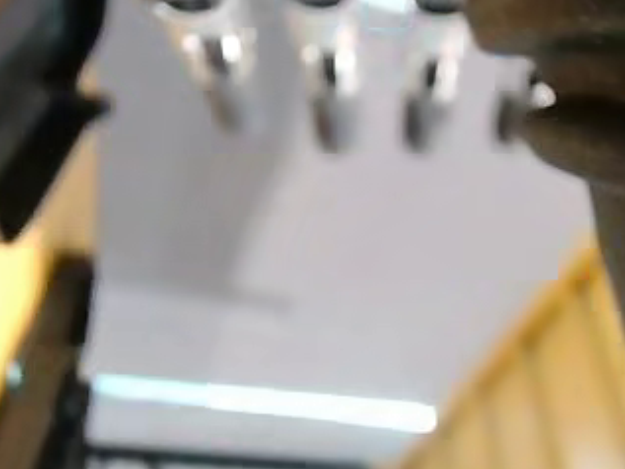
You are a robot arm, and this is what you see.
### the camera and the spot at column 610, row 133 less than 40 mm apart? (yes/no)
no

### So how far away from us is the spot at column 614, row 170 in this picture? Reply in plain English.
Maybe 67 mm.

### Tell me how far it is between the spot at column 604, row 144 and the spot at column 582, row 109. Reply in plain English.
Best guess: 6 mm.

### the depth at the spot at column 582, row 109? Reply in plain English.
The camera is 71 mm from the spot at column 582, row 109.

